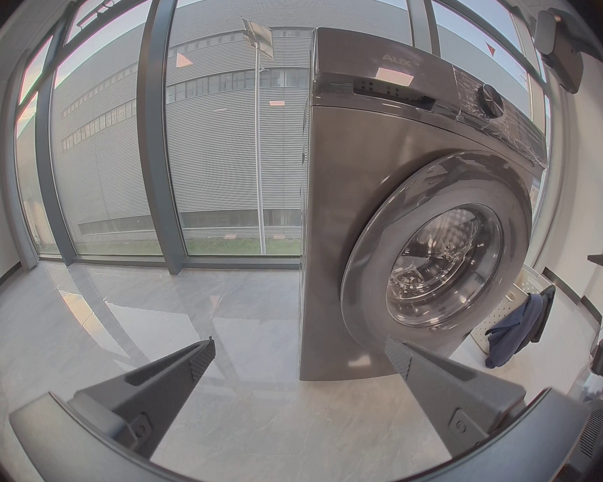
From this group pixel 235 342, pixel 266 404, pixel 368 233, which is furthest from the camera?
pixel 235 342

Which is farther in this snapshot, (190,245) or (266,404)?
(190,245)

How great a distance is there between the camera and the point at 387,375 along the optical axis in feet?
1.69

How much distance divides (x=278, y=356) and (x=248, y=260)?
2.171 ft

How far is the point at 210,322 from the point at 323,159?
80.8cm

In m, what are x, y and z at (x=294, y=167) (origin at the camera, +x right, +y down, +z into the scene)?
(-0.036, -0.398, 0.943)

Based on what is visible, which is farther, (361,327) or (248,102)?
(248,102)

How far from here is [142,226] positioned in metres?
0.98

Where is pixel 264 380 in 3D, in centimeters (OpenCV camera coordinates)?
(-12.2, 47.1, 50.9)

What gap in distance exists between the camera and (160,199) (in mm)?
856

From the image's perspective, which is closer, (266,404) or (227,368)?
(266,404)

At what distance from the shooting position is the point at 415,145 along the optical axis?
0.22 metres

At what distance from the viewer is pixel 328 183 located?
0.805ft

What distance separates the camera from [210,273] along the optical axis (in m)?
1.06

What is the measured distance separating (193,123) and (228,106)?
8.53 inches

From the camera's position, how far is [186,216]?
1.03 metres

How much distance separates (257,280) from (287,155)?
716mm

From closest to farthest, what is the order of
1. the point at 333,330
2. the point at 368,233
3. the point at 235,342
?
1. the point at 368,233
2. the point at 333,330
3. the point at 235,342

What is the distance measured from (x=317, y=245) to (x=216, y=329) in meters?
0.67

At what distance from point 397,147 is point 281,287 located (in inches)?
34.74

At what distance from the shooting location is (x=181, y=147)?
2.794ft

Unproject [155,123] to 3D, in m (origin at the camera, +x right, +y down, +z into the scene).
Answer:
(-0.777, -0.648, 0.705)

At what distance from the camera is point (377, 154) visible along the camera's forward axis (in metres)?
0.23
